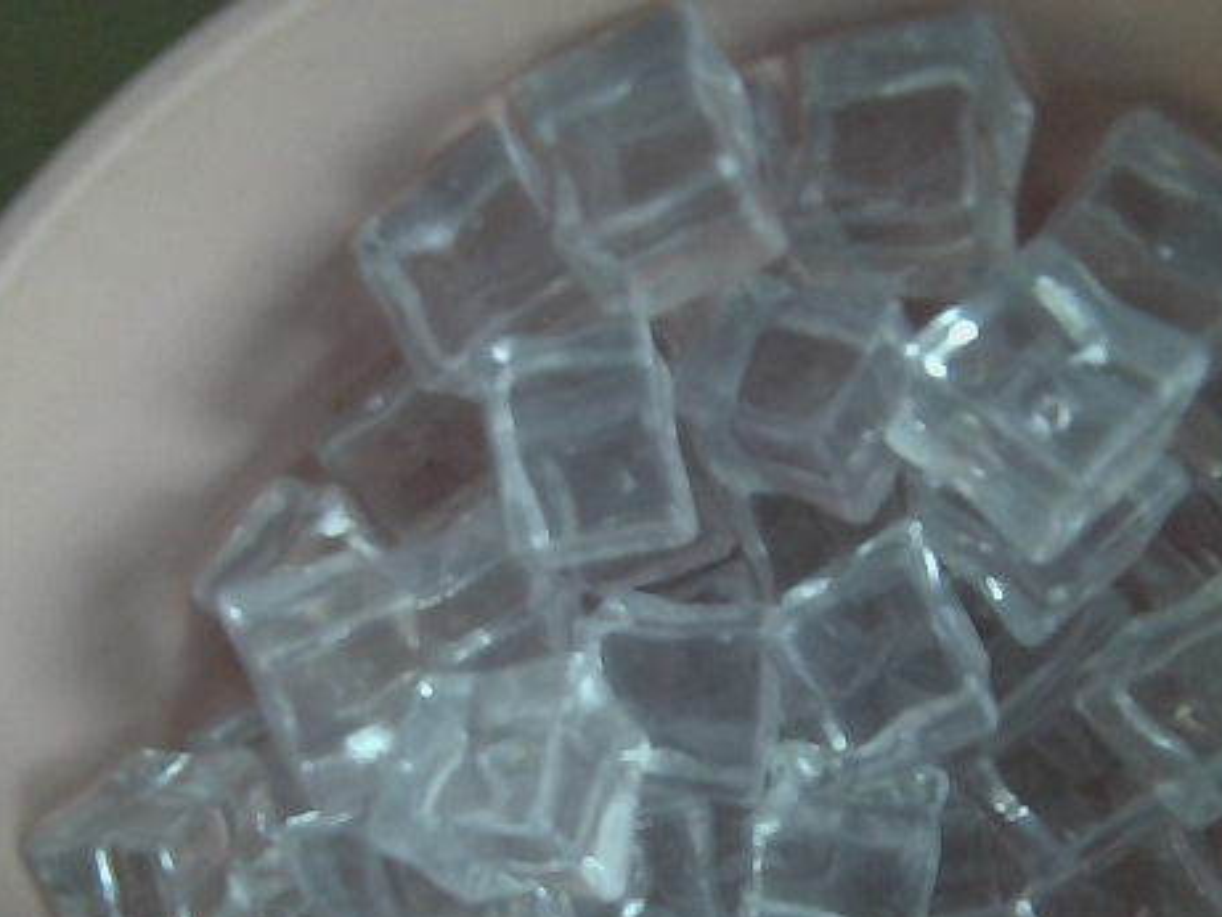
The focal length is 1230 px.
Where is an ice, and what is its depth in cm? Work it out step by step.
Location: (637, 117)
Edges: (552, 192), (750, 132)
Size in pixels = √((750 - 552)² + (192 - 132)²) = 207 px
Actual size ≈ 2.2 cm
Depth = focal length × actual size / size in pixels = 1230 × 2.2 / 207 = 13.1 cm
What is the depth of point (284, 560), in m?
0.158
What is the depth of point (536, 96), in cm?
13.2
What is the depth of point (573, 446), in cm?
13.9
